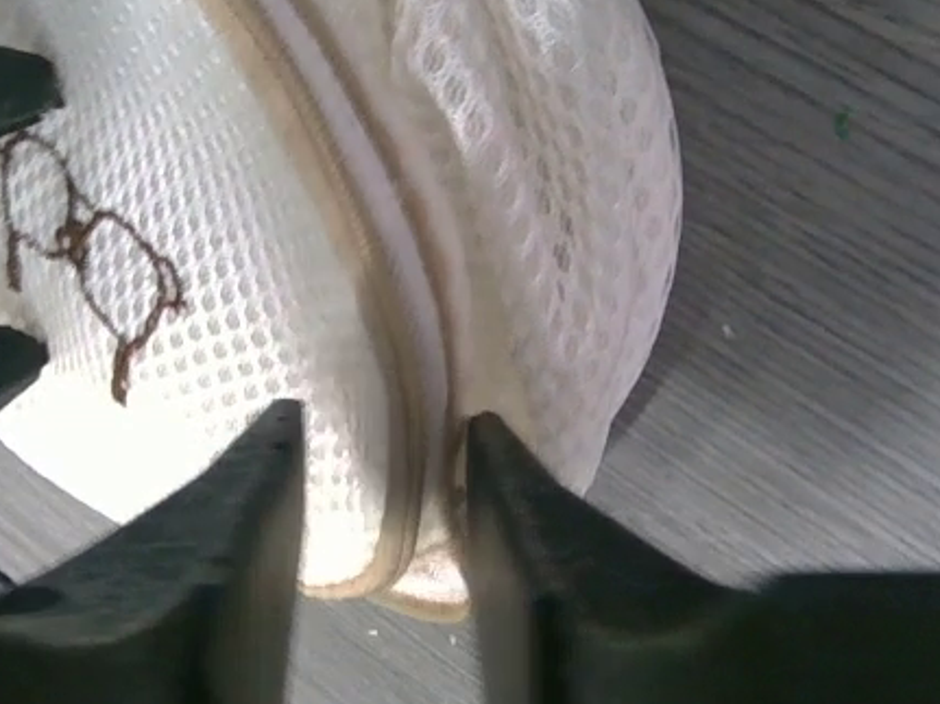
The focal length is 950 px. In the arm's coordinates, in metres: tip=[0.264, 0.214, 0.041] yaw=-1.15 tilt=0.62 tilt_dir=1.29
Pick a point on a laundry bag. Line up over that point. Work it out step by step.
Laundry bag: pixel (332, 212)
Spot straight below the gripper: (381, 426)
Gap right in the image ≈ 0.003 m
Gap up in the image ≈ 0.043 m
Image right, in the arm's axes = (cos(yaw), sin(yaw)) = (cos(-1.15), sin(-1.15)) = (0.408, -0.913)
Image up, in the arm's axes = (-sin(yaw), cos(yaw)) = (0.913, 0.408)
Move = gap right × image right + gap up × image up = 0.003 × (0.408, -0.913) + 0.043 × (0.913, 0.408) = (0.040, 0.015) m
Goal = tip + move = (0.264, 0.214) + (0.040, 0.015) = (0.304, 0.229) m
Length of the move = √(0.040² + 0.015²) = 0.043 m
Already lined up (within 0.02 m)? 0.043 ≥ 0.02, so no
